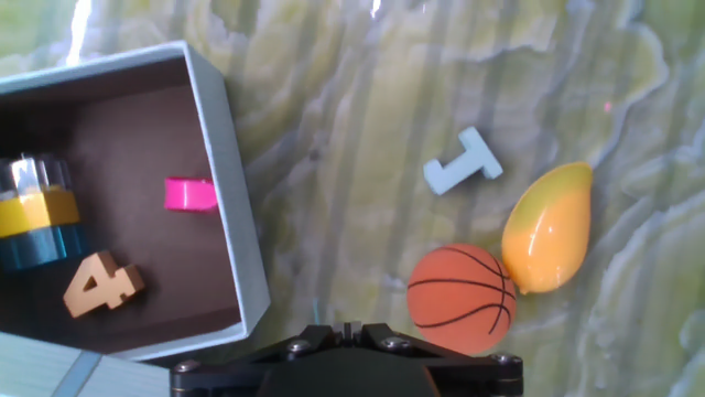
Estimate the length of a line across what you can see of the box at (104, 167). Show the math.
Real size: about 14.5 cm
Edge pixels: (83, 64), (144, 358)
Apparent size = sqrt((144 - 83)^2 + (358 - 64)^2) = 300 px
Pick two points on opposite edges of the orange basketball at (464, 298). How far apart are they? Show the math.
Real size: about 5.8 cm
Edge pixels: (409, 280), (513, 315)
Apparent size = sqrt((513 - 409)^2 + (315 - 280)^2) = 110 px
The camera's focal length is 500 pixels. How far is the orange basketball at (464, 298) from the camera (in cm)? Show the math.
Distance from the camera = focal length * real size / apparent size = 500 * 5.8 / 110 = 26.4 cm
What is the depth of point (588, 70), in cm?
31.3
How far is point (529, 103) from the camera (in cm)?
31.3
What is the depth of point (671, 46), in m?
0.313
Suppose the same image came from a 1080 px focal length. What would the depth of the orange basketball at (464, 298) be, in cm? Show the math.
Distance from the camera = focal length * real size / apparent size = 1080 * 5.8 / 110 = 56.9 cm
